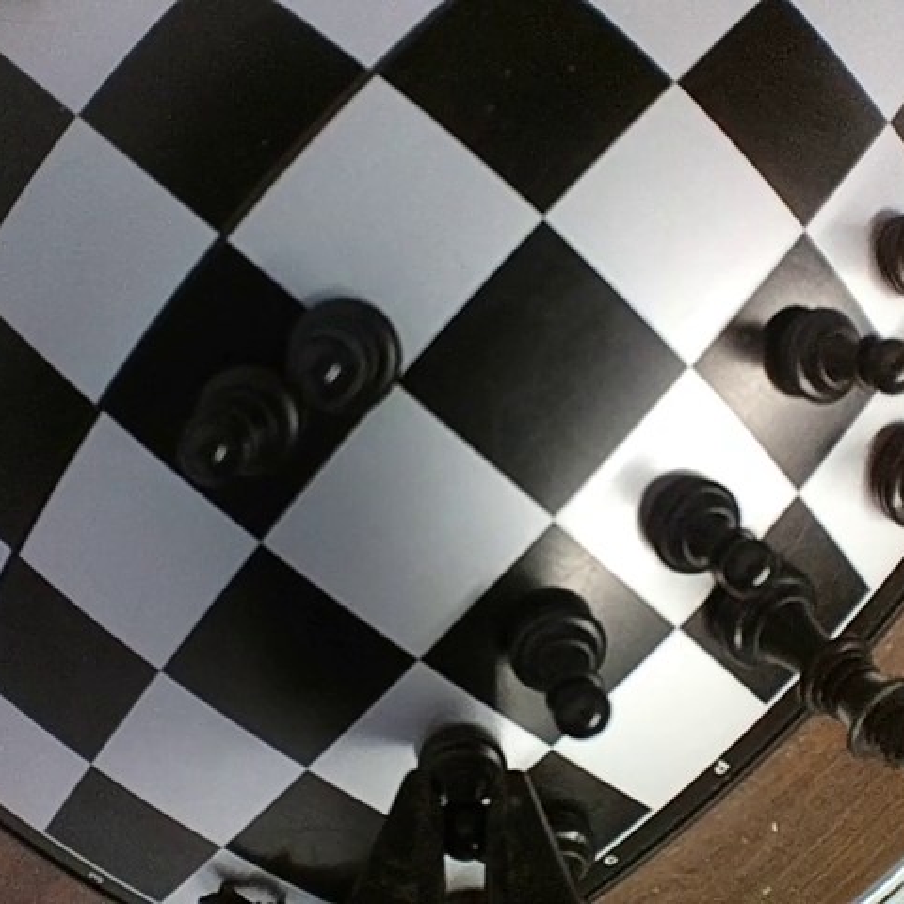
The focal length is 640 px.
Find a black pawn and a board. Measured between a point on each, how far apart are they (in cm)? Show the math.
Black pawn: at (558, 639), depth ≈ 9.3 cm
Board: at (185, 682), depth ≈ 9.7 cm
Gap across the image ≈ 6.3 cm
Depth gap = 9.7 - 9.3 = 0.4 cm
Straight-line distance = sqrt(gap across the image^2 + depth gap^2) = sqrt(6.3^2 + 0.4^2) = 6.3 cm
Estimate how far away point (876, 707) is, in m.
0.067
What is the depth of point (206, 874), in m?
0.110
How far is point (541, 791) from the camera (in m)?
0.110
